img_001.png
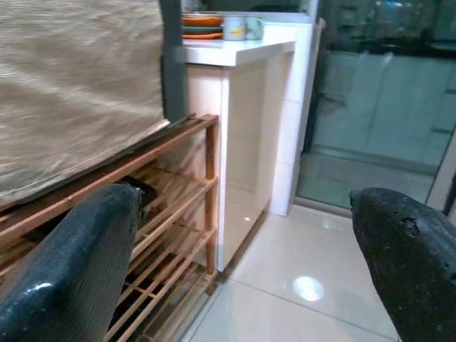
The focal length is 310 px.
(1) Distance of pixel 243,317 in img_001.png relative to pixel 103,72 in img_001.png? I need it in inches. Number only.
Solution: 31.8
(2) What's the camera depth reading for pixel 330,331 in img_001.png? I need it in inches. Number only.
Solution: 35.7
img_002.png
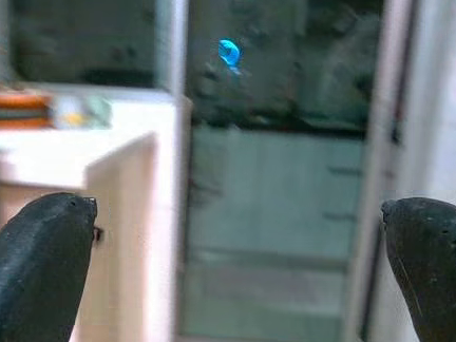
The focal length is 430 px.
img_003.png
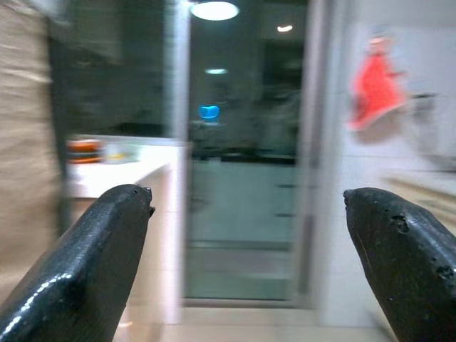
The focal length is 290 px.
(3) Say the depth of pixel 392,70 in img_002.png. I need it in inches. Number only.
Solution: 44.6
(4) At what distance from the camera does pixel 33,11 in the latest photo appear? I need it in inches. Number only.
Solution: 18.3
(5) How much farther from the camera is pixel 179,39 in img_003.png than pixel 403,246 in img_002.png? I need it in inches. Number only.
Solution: 40.2
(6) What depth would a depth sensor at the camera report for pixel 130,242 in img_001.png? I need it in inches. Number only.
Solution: 3.6
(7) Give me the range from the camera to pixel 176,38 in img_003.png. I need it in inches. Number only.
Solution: 43.8
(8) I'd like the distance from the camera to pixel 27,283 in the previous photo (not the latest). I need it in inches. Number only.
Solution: 2.5
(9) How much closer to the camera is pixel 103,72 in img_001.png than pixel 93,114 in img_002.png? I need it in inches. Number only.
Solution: 20.2
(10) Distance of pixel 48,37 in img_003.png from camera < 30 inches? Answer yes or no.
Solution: yes
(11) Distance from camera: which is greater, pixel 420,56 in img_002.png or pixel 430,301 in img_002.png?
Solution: pixel 420,56 in img_002.png
